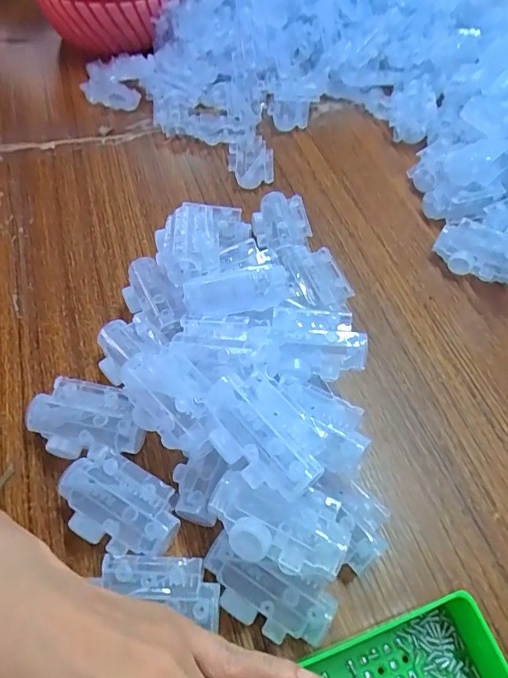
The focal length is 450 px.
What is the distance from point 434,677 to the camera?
0.224 m

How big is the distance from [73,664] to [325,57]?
1.926ft

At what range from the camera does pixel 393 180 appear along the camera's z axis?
0.456 metres

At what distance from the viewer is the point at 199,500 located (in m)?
0.252

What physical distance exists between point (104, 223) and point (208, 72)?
0.218 m

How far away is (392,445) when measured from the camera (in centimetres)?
30.4

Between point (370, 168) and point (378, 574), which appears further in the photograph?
point (370, 168)

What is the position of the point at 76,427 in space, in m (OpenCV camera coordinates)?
(-0.108, 0.054, 0.276)

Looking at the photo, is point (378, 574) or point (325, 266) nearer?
point (378, 574)

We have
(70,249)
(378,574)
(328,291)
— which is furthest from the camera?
(70,249)

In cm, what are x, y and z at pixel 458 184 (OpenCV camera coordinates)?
(18.3, -13.8, 40.9)

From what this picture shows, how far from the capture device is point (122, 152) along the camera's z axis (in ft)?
1.487

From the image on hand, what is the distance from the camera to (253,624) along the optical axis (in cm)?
23.4

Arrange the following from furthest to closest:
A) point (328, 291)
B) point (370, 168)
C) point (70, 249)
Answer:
point (370, 168) > point (70, 249) > point (328, 291)

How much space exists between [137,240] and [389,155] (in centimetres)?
28.4

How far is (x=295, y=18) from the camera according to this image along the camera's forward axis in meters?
0.519

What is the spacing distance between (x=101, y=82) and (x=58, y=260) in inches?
9.84

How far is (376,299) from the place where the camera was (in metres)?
0.373

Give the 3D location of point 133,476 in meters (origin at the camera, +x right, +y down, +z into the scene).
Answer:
(-0.068, 0.078, 0.257)

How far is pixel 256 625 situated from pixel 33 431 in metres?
0.173

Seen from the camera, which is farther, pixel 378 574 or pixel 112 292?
pixel 112 292

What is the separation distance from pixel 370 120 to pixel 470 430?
36.8cm

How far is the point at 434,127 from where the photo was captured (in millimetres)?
470
